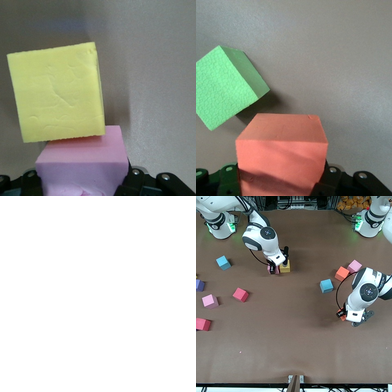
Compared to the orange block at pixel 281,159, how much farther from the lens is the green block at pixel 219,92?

0.042 m

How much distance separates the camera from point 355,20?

0.192 m

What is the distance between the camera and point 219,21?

0.195 m

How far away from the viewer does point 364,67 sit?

0.201 m

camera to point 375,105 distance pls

0.209 m

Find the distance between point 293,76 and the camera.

0.205 m

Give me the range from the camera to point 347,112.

0.211 m

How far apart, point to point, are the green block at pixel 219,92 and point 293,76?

0.091 m

